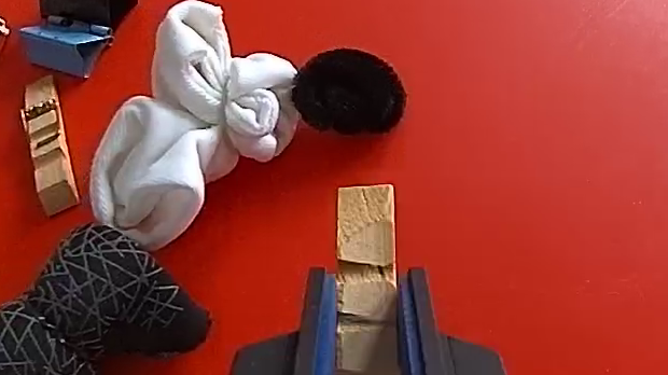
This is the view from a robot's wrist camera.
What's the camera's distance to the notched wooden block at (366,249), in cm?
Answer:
12.7 centimetres
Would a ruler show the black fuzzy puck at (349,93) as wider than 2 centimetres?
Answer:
yes
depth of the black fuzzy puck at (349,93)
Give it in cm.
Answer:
18.9 centimetres
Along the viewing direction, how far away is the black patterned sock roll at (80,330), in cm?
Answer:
14.0 centimetres
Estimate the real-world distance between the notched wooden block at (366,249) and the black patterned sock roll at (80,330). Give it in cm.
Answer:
7.2 centimetres
